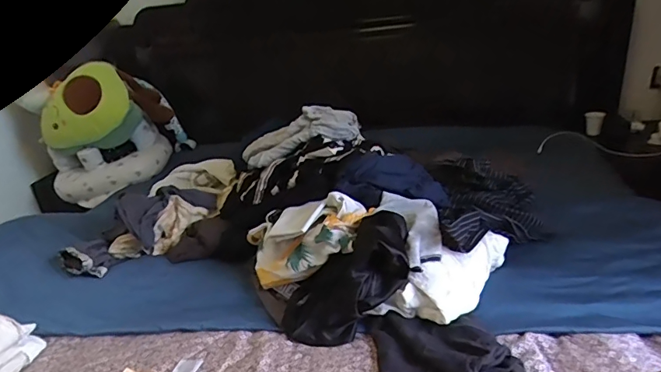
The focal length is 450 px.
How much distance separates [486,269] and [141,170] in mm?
1327

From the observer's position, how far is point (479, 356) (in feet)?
2.208

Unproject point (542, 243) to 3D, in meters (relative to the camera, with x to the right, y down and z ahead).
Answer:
(0.449, 0.121, 0.950)

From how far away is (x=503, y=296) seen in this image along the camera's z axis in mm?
806

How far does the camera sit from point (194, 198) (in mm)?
1150

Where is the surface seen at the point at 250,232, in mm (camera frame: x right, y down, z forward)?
(-181, 104, 1003)

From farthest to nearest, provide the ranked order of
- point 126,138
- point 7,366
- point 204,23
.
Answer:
1. point 204,23
2. point 126,138
3. point 7,366

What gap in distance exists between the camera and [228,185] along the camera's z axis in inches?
54.38

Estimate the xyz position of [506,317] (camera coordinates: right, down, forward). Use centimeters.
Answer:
(30.5, 22.9, 77.6)

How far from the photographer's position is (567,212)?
1.016 metres

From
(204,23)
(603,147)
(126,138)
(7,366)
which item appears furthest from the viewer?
(204,23)

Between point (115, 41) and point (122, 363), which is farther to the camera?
point (115, 41)

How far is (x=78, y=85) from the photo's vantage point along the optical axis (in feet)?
5.150

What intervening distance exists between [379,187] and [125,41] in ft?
4.811

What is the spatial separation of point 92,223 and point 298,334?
0.758 metres

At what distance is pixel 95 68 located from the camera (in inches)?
62.51

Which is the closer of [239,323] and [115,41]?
[239,323]

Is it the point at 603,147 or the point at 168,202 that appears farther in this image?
the point at 603,147

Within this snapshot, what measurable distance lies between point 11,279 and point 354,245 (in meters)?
0.811

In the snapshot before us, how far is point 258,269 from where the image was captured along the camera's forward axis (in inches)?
36.46

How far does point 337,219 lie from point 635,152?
1.149 metres

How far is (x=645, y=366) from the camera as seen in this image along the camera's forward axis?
67.1cm

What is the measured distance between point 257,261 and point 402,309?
1.047 ft
